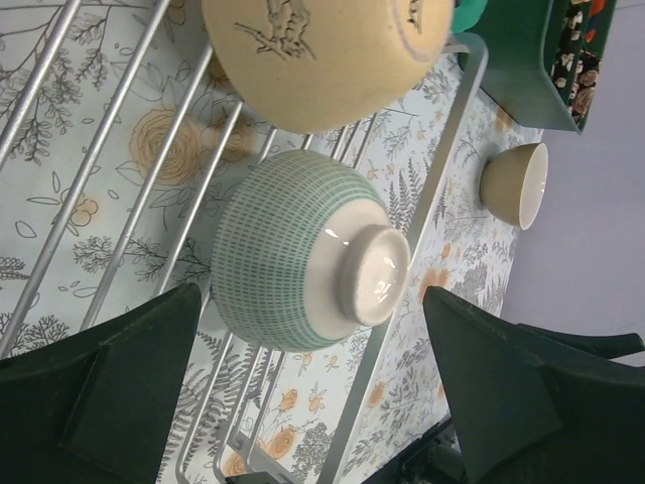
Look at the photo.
The depth of point (x=478, y=31) is 391 millimeters.
As the crow flies, the green bowl at (x=302, y=267) to the beige bowl at (x=323, y=55) is 80 millimeters.
The distance between the lens and the green bowl at (x=302, y=267) is 157 millimeters.
In this image, point (x=212, y=211) is behind point (x=468, y=445) by roughly 120 millimeters.
The z-distance from the camera to the beige bowl at (x=323, y=55) is 144 millimeters.
Going straight from point (x=236, y=407) to point (x=478, y=31) covers 409 millimeters.
